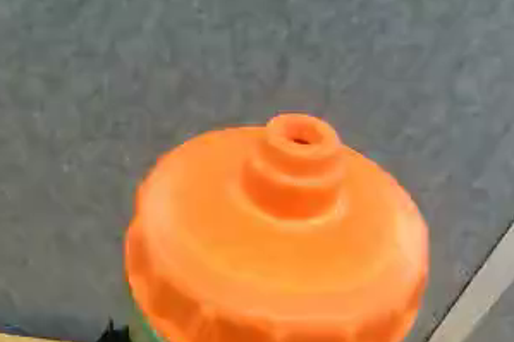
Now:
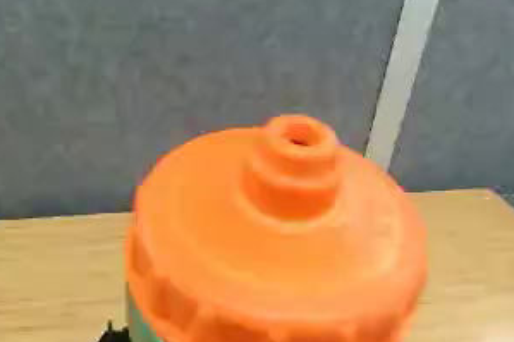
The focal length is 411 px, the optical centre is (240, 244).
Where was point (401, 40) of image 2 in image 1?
[501, 250]
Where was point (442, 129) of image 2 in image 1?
out of view
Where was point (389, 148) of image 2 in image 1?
out of view
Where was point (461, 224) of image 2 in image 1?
out of view
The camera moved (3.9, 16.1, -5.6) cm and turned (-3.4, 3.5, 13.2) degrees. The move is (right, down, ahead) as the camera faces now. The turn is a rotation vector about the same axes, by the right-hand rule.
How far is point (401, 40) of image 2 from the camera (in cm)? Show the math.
Match in image 1: (501, 250)
Lens distortion: small
Corrected for the turn = (501, 250) rotated by (3.4, -3.5, -13.2) degrees = (460, 171)
Shift in y = 171 − 40 = 131 px
Pixels from centre = 171 − 244 = -73 px
Depth = (focal length × move down − pixels from centre × move ahead) / shift = (411 × 16.1 − (-73) × (-5.6)) / 131 = (6617.1 − 408.8) / 131 = 6208.3 / 131 = 47.4 cm
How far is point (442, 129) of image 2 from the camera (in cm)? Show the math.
Match in image 1: out of view, so can't triangulate
Depth by eye ≈ 55.9 cm
